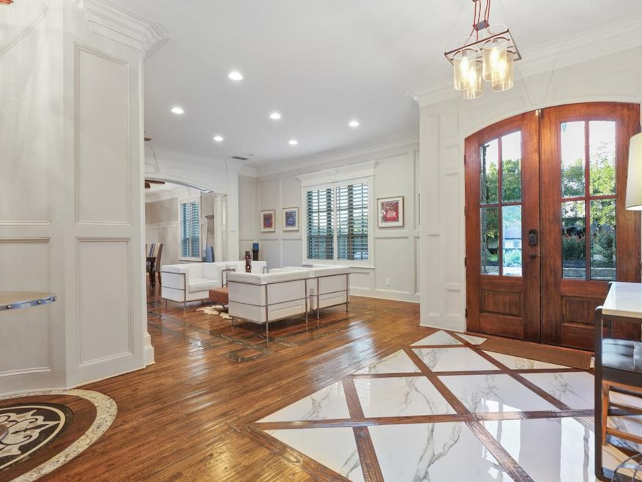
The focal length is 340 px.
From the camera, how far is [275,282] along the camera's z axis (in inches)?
168

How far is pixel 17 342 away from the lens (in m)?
2.59

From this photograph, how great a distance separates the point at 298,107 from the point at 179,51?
181 centimetres

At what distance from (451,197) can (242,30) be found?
2.90m

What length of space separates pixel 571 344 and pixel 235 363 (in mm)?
3316

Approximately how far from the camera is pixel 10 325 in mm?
2579

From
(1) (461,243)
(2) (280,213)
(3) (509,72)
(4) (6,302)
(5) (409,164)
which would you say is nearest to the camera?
(4) (6,302)

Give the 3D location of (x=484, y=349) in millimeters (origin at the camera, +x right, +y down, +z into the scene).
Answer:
(1675, 1114, 3448)

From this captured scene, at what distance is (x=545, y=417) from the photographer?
212 centimetres

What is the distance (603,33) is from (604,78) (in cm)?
39

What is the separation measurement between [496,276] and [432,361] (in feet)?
4.49

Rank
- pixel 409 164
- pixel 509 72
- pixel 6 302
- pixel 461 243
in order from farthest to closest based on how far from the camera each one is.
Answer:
pixel 409 164, pixel 461 243, pixel 509 72, pixel 6 302

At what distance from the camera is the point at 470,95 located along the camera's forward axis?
2.71 m

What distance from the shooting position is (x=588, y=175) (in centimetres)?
330

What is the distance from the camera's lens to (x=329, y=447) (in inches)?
73.7

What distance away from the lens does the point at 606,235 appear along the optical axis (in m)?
3.22

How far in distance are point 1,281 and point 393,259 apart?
5386mm

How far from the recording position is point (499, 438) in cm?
191

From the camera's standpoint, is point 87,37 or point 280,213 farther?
point 280,213

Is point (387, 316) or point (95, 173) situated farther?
point (387, 316)

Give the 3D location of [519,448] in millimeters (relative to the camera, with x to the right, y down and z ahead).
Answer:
(1067, 1117, 1811)

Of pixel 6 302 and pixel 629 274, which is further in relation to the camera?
pixel 629 274

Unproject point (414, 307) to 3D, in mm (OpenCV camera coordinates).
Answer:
(1554, 1112, 5624)
